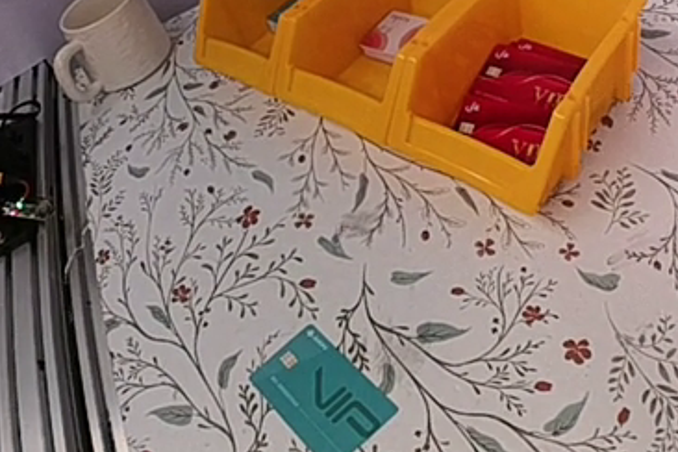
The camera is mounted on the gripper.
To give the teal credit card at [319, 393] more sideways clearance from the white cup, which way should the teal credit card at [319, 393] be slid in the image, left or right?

Right

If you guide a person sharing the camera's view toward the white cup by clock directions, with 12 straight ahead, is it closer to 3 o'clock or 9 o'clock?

9 o'clock

